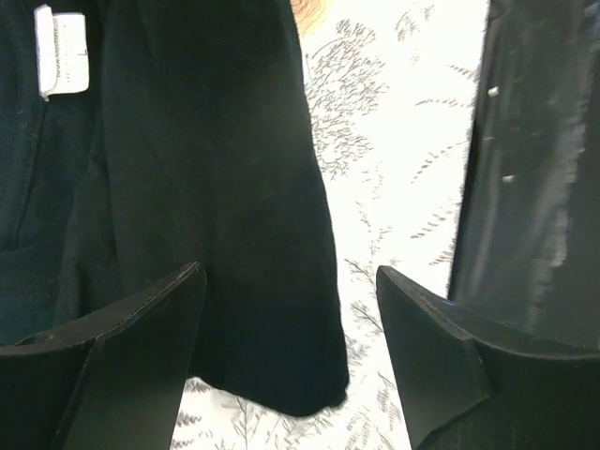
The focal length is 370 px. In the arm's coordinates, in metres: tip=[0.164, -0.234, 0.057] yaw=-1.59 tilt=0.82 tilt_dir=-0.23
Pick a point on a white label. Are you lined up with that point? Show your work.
White label: pixel (63, 66)
Going straight down, the gripper lands at: (275, 259)
Error right in the picture ≈ -0.091 m
Error up in the picture ≈ 0.085 m
Picture right, in the arm's axes = (cos(yaw), sin(yaw)) = (cos(-1.59), sin(-1.59)) = (-0.019, -1.000)
Picture up, in the arm's axes = (-sin(yaw), cos(yaw)) = (1.000, -0.019)
Move = error right * picture right + error up * picture up = -0.091 * (-0.019, -1.000) + 0.085 * (1.000, -0.019) = (0.087, 0.089) m
Goal = tip + move = (0.164, -0.234) + (0.087, 0.089) = (0.251, -0.145) m
Length of the move = sqrt(0.087^2 + 0.089^2) = 0.124 m
Lined up (within 0.02 m)? 0.124 >= 0.02, so no
